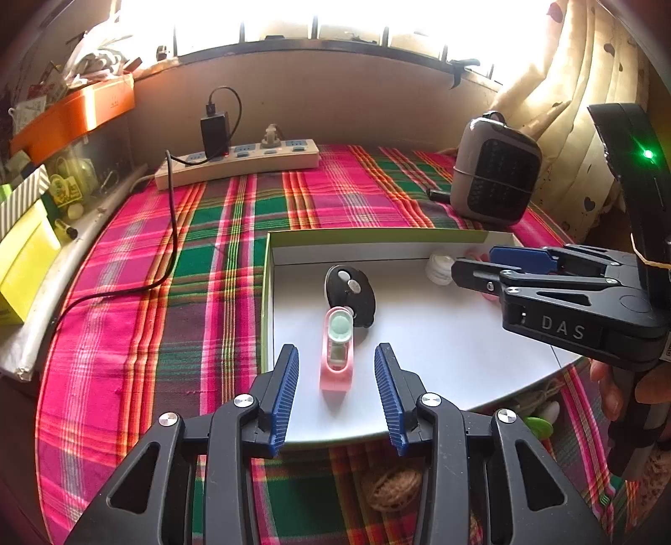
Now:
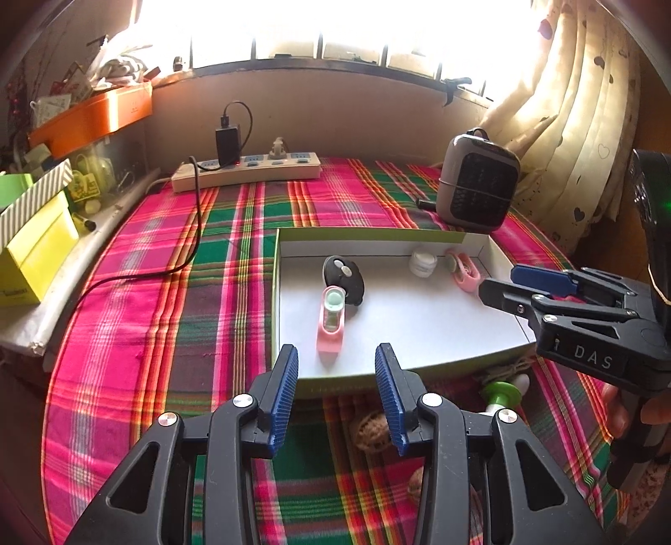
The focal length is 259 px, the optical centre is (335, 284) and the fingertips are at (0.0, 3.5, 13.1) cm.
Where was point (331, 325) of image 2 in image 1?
[336, 358]
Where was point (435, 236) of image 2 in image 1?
[453, 235]
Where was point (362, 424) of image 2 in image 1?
[377, 485]
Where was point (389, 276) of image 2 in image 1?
[404, 287]
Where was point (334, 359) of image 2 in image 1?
[342, 399]
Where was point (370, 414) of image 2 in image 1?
[387, 473]
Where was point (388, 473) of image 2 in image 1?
[404, 524]
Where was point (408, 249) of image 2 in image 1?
[423, 251]
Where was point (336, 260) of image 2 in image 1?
[341, 270]
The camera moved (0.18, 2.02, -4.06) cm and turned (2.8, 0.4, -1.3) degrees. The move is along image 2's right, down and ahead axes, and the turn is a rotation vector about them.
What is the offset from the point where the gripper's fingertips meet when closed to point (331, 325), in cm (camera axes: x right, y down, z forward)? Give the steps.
In image 1: (336, 358)
Lens distortion: small
Without the rotation = (336, 358) rotated by (-2.8, -0.4, 1.3) degrees = (332, 372)
Shift in y = 372 − 325 = 47 px
Pixels from centre = 372 − 284 = 88 px
Depth = (focal length × move down − pixels from centre × move ahead) / shift = (259 × 2.02 − 88 × (-4.06)) / 47 = (523.18 − (-357.28)) / 47 = 880.46 / 47 = 18.7 cm
Right of the camera = (x − centre x) × depth / focal length = (331 − 335) × 18.7 / 259 = -0.3 cm
Down from the camera = (y − centre y) × depth / focal length = (325 − 284) × 18.7 / 259 = 3.0 cm
Offset = (right, down, depth) − fingertips = (-0.3, 3.0, 18.7) − (0.0, 3.5, 13.1) = (-0.3, -0.5, 5.6) cm
Is that point where the fingertips would close? no
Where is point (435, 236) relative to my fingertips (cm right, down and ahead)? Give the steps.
In image 1: (453, 235)
Lens distortion: too large to triangulate
Estimated depth ≈ 25.6 cm
Right of the camera ≈ 10.5 cm
Down from the camera ≈ -5.1 cm
Offset = (right, down, depth) − fingertips = (10.5, -5.1, 25.6) − (0.0, 3.5, 13.1) = (10.5, -8.6, 12.5) cm
Is that point where the fingertips would close? no
